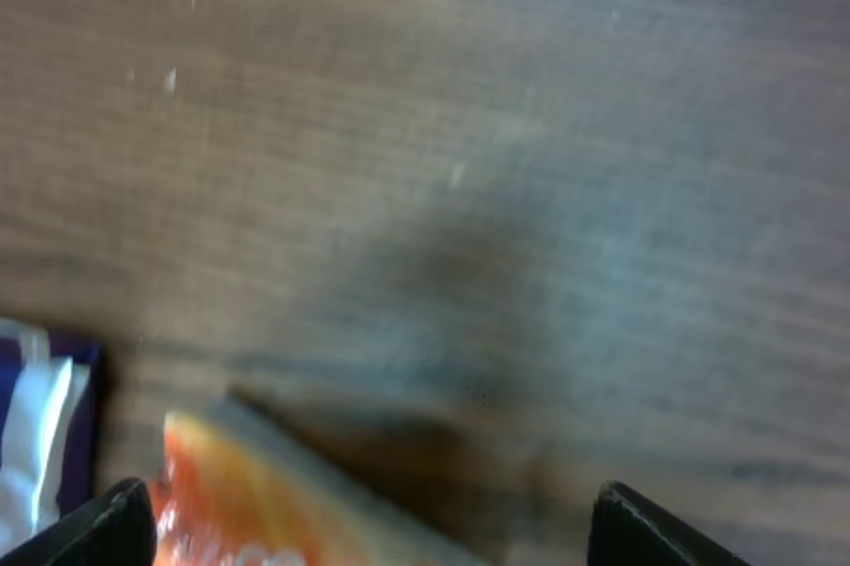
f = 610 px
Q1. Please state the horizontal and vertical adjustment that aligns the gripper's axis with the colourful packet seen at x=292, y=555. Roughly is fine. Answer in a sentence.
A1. The horizontal and vertical correction to target the colourful packet seen at x=292, y=555 is 0.01 meters left and 0.02 meters down.

